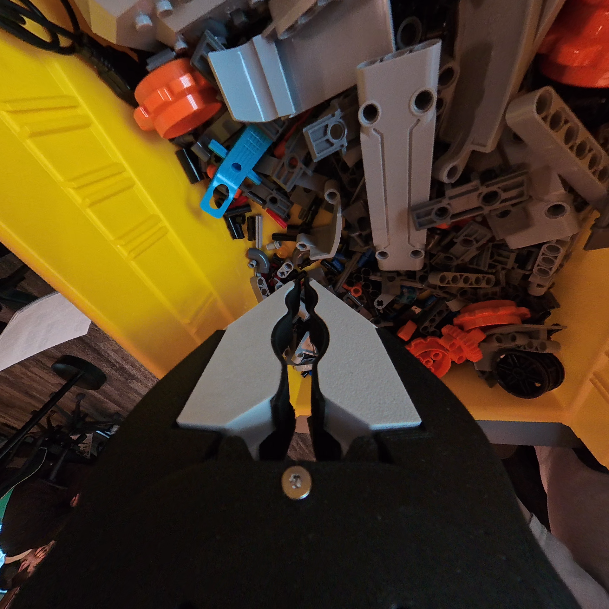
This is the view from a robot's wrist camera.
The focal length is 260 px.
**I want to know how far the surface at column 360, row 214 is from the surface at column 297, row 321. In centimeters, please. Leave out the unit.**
9

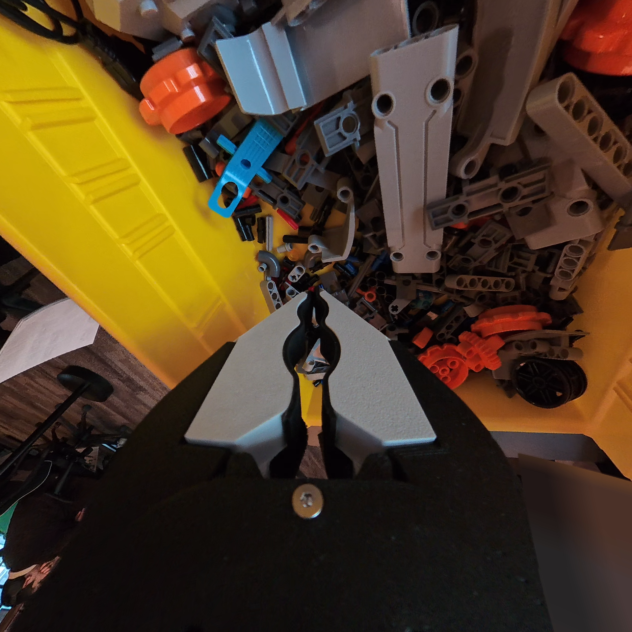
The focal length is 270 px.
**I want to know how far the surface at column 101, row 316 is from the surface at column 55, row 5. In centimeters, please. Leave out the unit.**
10

